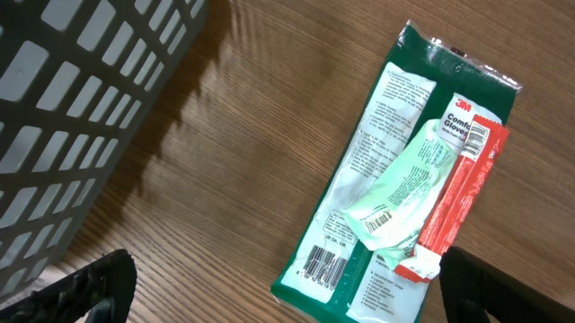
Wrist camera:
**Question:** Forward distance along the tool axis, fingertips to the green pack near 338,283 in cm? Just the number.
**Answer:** 12.2

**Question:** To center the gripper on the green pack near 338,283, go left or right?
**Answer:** right

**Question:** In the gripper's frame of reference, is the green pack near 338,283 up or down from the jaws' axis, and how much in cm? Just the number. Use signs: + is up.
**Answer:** -14.7

